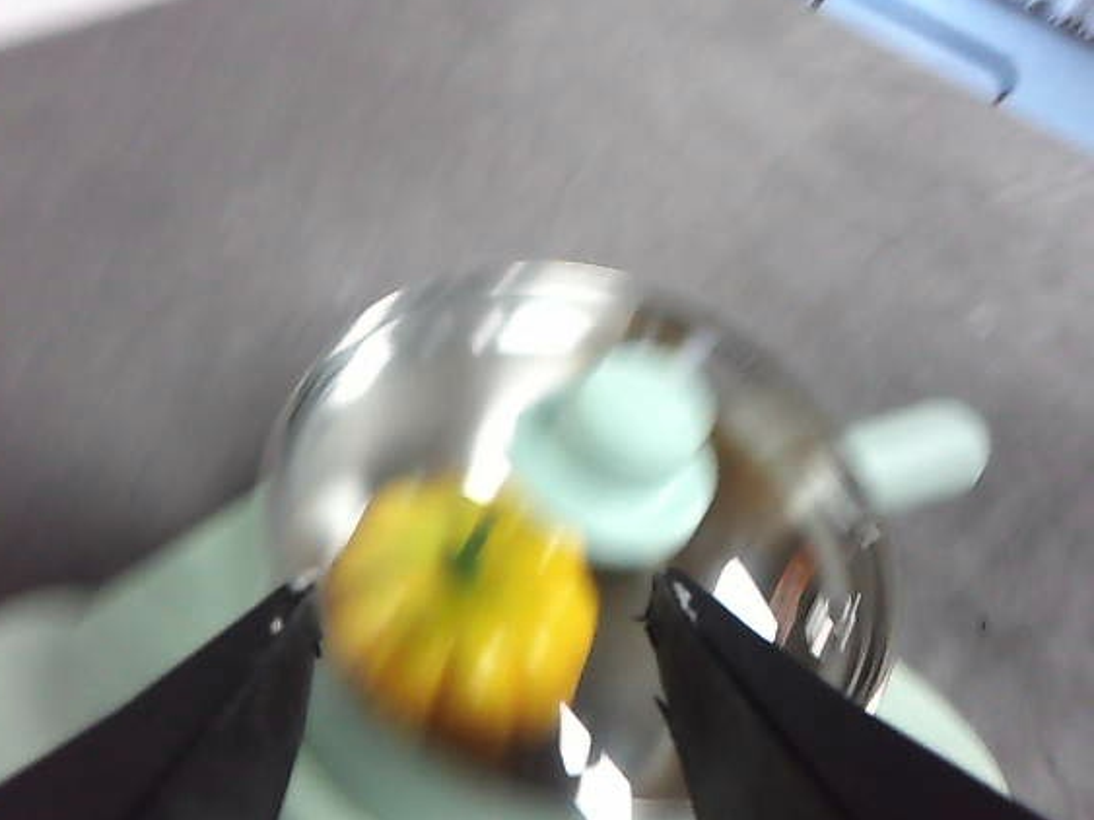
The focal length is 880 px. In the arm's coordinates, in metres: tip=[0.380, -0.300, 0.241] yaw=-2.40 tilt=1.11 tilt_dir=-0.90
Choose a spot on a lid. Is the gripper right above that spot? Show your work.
Lid: at (521, 438)
Spot straight below the gripper: (439, 743)
Offset right in the picture ~ 0.014 m
Offset up in the picture ~ 0.063 m
Picture right, in the arm's axes = (cos(yaw), sin(yaw)) = (cos(-2.40), sin(-2.40)) = (-0.737, -0.675)
Picture up, in the arm's axes = (-sin(yaw), cos(yaw)) = (0.675, -0.737)
Move = offset right * picture right + offset up * picture up = 0.014 * (-0.737, -0.675) + 0.063 * (0.675, -0.737) = (0.032, -0.056) m
New position = tip + move = (0.380, -0.300) + (0.032, -0.056) = (0.412, -0.356) m
Distance to move = sqrt(0.032**2 + (-0.056)**2) = 0.064 m
Lined up (within 0.02 m)? 0.064 >= 0.02, so no
